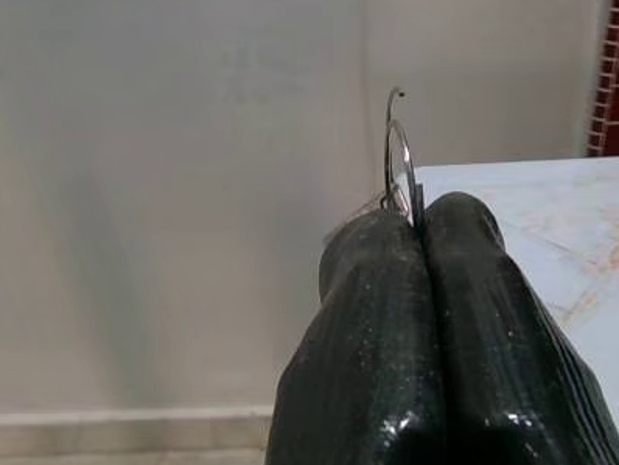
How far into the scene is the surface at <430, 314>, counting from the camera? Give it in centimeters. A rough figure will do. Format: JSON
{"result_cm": 7}
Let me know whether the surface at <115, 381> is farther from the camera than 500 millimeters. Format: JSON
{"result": true}
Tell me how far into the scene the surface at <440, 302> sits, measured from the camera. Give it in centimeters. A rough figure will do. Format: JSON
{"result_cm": 7}
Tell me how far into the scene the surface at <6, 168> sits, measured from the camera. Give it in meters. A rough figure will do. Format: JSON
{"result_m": 0.89}
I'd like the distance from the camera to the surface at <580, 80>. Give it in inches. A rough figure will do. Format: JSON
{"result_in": 30}
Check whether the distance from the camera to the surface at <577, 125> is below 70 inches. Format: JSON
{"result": true}
